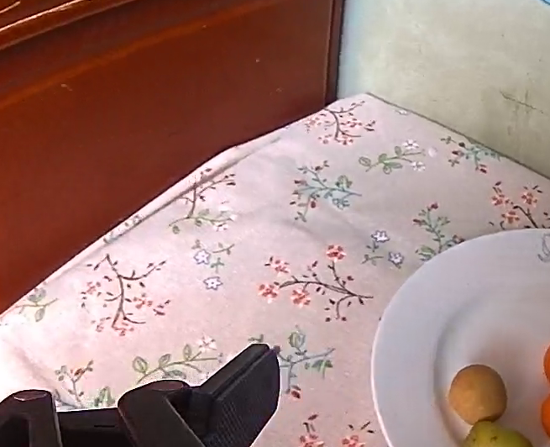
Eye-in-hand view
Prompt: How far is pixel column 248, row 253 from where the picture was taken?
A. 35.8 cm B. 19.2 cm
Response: A

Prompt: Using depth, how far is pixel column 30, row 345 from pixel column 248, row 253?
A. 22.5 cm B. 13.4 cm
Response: B

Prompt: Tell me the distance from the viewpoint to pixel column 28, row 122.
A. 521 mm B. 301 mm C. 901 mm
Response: B

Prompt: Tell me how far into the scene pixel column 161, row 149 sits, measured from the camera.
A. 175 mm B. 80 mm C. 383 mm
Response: C

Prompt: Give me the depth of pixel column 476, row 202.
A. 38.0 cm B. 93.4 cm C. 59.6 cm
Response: A

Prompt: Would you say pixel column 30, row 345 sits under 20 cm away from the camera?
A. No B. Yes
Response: A

